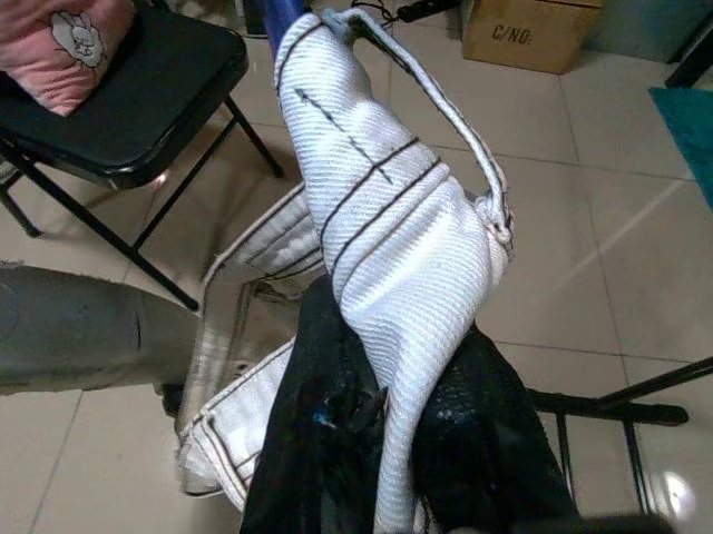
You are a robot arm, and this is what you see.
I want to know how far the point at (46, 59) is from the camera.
0.65 m

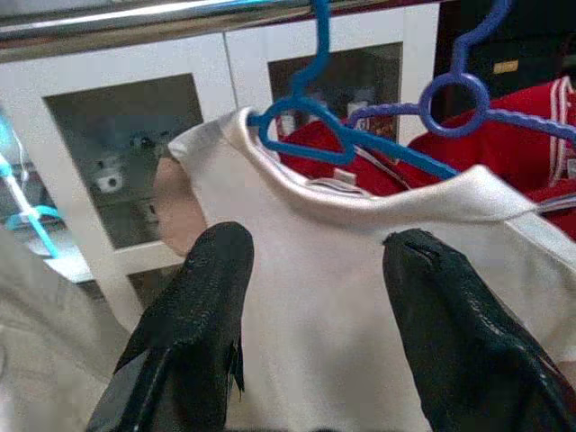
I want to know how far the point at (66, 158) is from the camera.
0.62 m

